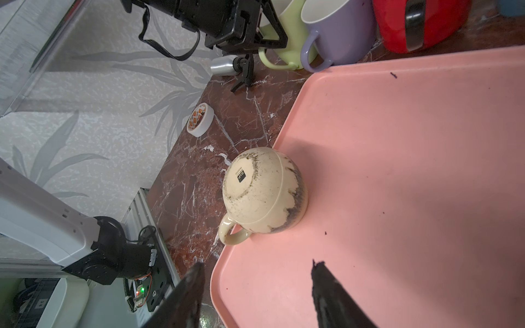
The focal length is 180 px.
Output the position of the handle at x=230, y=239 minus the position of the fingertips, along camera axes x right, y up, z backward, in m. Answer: (-0.034, -0.047, -0.163)
